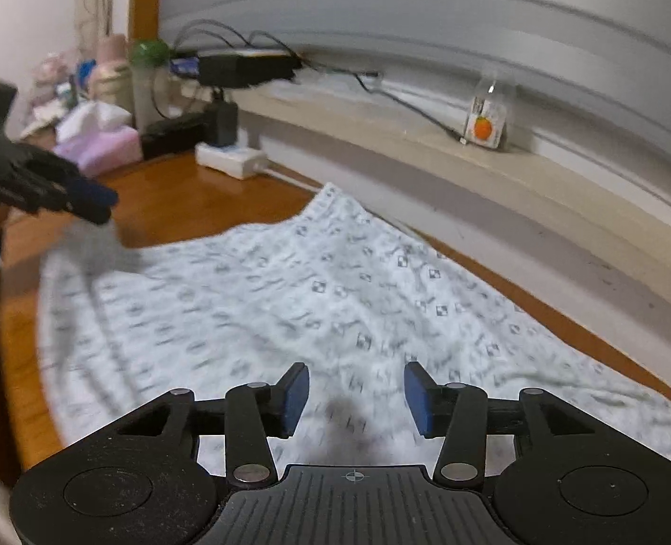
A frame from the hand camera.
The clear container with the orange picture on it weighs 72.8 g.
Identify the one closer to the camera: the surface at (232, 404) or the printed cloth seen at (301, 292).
the surface at (232, 404)
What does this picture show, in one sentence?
A black robot gripper faces a pale patterned cloth spread over a wooden table, with cables and small items near a ledge behind it.
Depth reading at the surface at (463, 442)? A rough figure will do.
0.06 m
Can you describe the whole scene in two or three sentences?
A whitish cloth with small dark printed marks is spread over a brown wooden table, and the two jaws of a black gripper are in the foreground. Another dark gripper-like device reaches in from the left, near a raised part of the cloth. Behind the table, a pale ledge holds black cables, a dark box and a clear container with an orange picture on it, while bottles and a pink package are at the back left.
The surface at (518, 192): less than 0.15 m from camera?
no
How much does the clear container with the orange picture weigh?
It weighs 72.8 g.
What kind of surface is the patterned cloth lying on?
It is lying on a brown wooden table.
